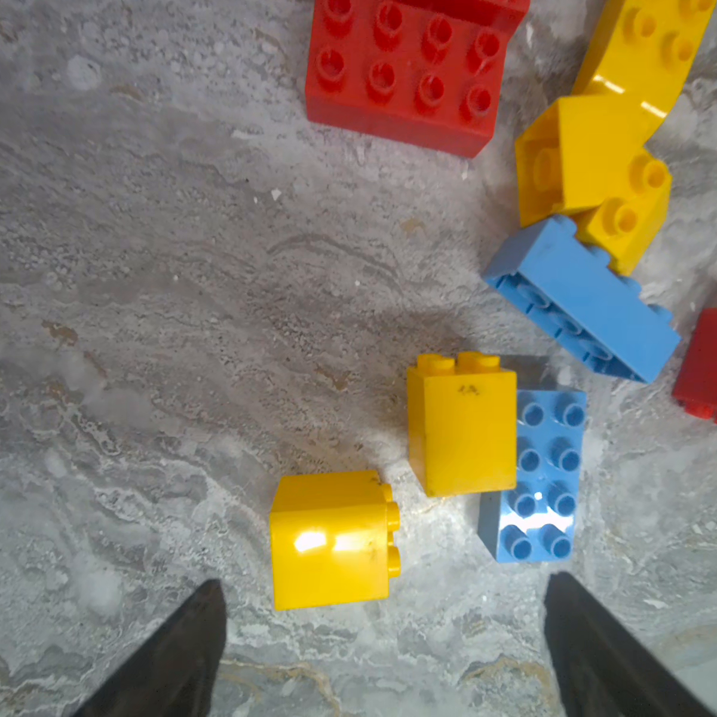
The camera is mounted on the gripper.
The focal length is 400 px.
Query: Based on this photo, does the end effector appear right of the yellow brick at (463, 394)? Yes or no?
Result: No
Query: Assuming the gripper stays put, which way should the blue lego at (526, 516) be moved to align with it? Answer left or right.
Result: Left
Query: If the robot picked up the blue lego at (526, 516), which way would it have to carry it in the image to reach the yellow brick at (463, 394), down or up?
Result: Up
